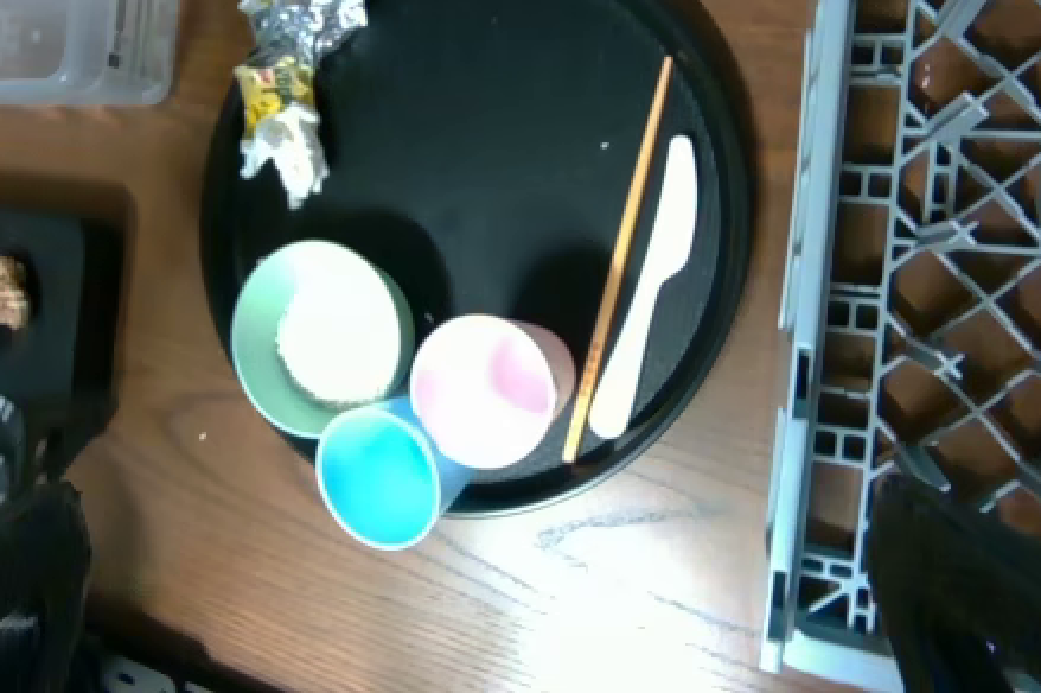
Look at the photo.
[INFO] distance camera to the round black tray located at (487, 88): 47.9 cm
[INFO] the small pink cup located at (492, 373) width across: 7.9 cm
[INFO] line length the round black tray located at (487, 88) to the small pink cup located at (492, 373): 18.8 cm
